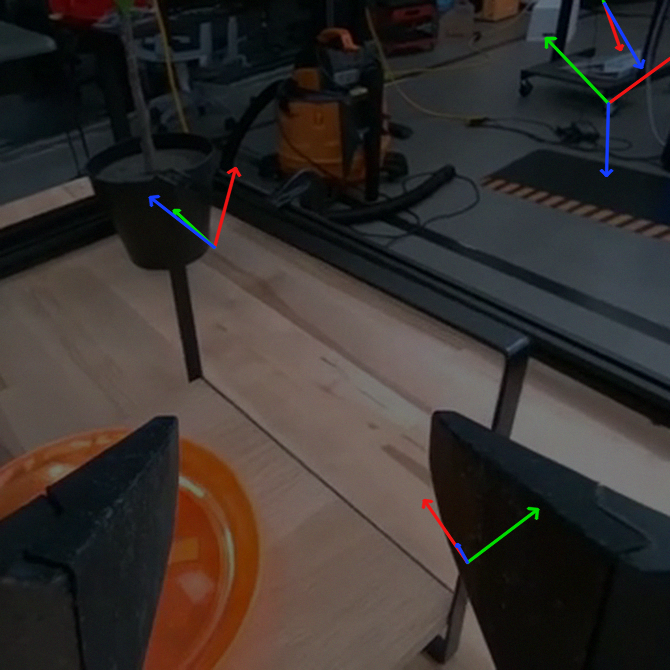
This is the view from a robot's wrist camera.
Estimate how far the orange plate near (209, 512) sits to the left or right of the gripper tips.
Left by 3.1 cm.

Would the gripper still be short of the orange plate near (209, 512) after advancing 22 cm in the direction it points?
No.

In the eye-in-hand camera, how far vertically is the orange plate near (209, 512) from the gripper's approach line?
Down by 12.2 cm.

